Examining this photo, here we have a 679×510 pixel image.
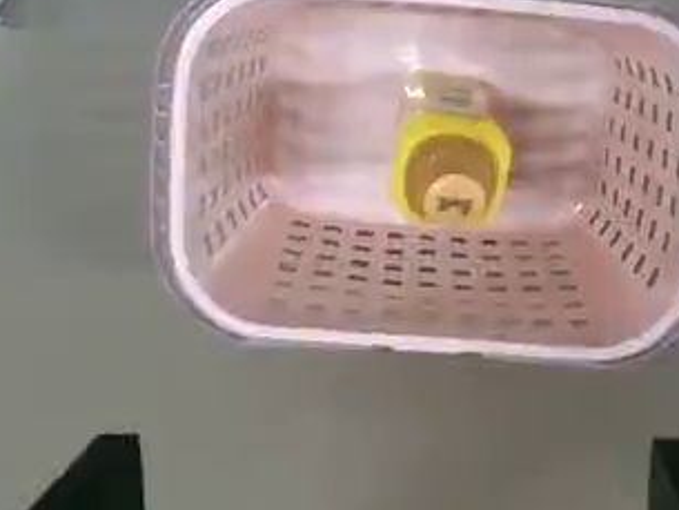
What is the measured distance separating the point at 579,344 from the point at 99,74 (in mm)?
376

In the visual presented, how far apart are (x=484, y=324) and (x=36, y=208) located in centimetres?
34.5

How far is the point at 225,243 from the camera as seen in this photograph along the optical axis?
0.523 m

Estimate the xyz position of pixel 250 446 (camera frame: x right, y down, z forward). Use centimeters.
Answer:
(-6.7, 14.8, 70.6)

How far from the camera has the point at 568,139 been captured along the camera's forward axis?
599 millimetres

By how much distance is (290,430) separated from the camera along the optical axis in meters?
0.700

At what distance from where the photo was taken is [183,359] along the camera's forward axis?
68.5 centimetres

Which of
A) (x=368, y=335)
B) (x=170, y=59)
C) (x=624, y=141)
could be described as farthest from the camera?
(x=624, y=141)

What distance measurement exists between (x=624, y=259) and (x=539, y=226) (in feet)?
0.332

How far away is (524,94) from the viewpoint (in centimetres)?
59.0

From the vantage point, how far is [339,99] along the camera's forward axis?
603 mm

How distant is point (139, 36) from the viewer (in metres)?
0.606

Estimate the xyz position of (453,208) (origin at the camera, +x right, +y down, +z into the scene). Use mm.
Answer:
(53, -22, 401)

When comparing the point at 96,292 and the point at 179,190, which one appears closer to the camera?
the point at 179,190

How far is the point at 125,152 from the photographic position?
63.4 cm

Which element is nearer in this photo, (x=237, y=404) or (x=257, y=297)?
(x=257, y=297)

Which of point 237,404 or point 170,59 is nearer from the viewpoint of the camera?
point 170,59

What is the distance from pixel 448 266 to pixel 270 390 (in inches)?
7.69

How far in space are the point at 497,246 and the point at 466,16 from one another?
0.528 feet

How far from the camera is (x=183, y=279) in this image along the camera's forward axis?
47.0 centimetres

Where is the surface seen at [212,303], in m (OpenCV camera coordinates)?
(-0.066, 0.025, 0.479)

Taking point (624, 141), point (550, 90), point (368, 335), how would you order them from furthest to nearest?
point (550, 90) > point (624, 141) > point (368, 335)

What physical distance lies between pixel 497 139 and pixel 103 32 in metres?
0.310
